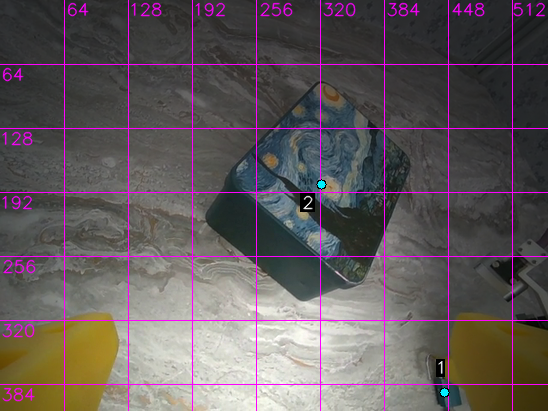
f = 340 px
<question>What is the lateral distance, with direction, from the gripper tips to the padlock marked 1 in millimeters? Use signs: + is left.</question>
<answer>-156</answer>
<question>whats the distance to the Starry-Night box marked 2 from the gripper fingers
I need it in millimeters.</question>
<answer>192</answer>
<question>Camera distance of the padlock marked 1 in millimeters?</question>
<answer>317</answer>
